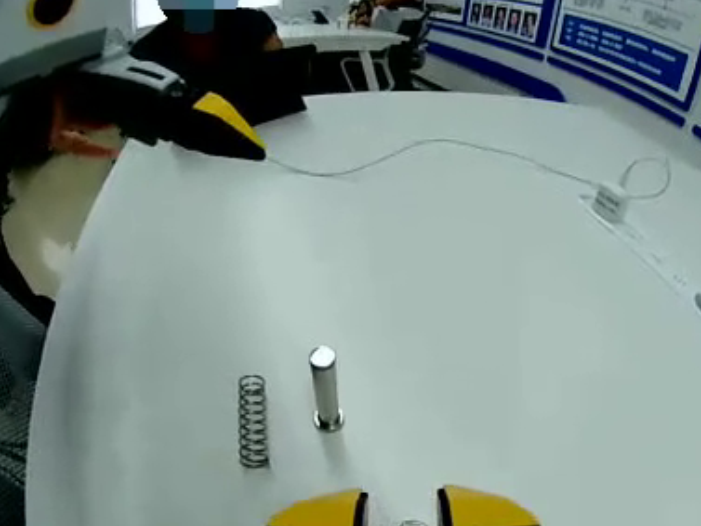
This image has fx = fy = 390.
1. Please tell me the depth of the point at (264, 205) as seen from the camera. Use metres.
Estimated at 0.389 metres.
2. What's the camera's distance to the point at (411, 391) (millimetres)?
Roughly 221 millimetres.
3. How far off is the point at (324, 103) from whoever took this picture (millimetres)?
694 millimetres from the camera.
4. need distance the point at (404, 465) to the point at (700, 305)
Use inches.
13.7 inches or so.
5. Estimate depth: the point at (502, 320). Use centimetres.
Maybe 26.6 centimetres.
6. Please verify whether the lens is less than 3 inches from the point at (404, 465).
no
